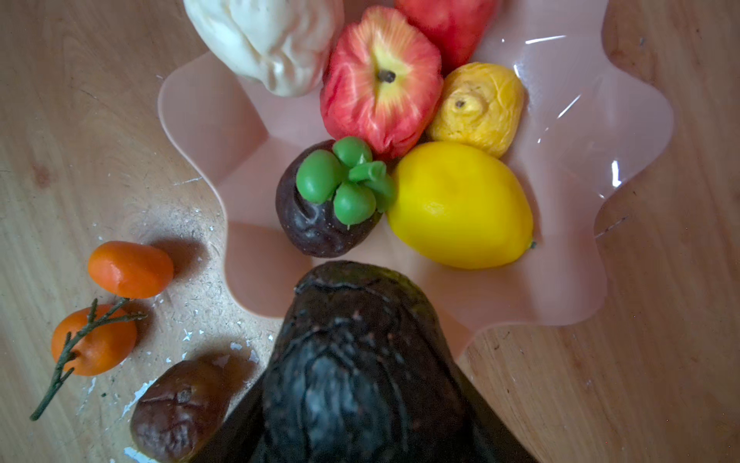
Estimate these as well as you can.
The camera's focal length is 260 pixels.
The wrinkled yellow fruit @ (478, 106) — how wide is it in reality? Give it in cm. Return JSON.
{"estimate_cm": 4.5}
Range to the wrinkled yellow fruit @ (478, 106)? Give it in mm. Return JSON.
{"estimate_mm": 137}
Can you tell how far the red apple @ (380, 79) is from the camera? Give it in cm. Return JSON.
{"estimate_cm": 12.7}
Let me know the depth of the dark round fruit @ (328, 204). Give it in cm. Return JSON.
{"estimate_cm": 12.5}
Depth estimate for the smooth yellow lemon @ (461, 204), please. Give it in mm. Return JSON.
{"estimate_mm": 128}
